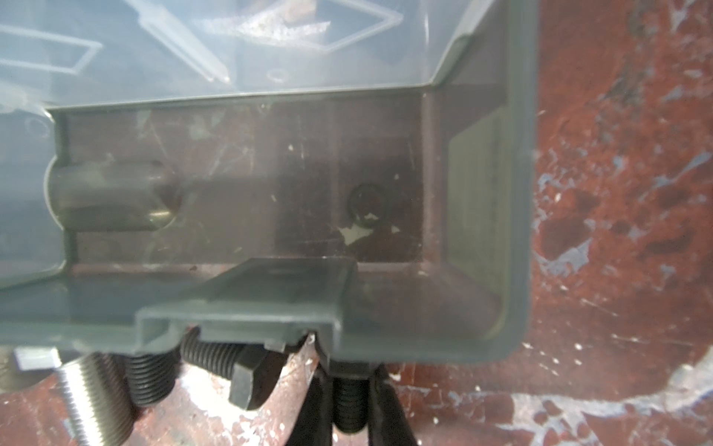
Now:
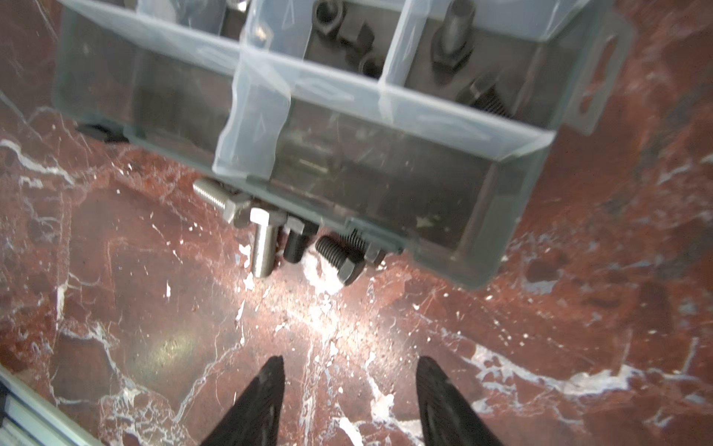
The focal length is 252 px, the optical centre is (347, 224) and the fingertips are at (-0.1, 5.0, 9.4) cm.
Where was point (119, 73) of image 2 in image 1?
out of view
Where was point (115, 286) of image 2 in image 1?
out of view
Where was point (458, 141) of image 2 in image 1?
[353, 75]
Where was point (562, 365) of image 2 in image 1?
[649, 367]
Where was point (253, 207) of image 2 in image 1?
[17, 348]
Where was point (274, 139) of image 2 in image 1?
[41, 196]
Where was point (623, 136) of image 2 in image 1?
out of view
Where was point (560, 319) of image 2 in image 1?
[618, 296]
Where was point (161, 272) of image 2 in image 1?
out of view
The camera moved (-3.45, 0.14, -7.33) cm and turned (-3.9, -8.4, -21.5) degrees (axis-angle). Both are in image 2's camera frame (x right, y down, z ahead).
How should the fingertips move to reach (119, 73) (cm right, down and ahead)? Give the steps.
Match in image 1: out of view, so can't triangulate
Depth by eye ≈ 19.9 cm
Right of the camera ≈ -18.1 cm
Down from the camera ≈ -11.2 cm
Offset = (right, down, depth) − fingertips = (-18.1, -11.2, 19.9) − (-0.1, 5.0, 9.4) = (-18.0, -16.2, 10.5) cm
Between the fingers? no
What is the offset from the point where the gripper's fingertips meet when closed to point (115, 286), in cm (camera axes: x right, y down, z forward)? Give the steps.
Match in image 1: out of view, so can't triangulate
Depth by eye ≈ 23.8 cm
Right of the camera ≈ -22.0 cm
Down from the camera ≈ 5.5 cm
Offset = (right, down, depth) − fingertips = (-22.0, 5.5, 23.8) − (-0.1, 5.0, 9.4) = (-21.9, 0.5, 14.4) cm
Between the fingers? no
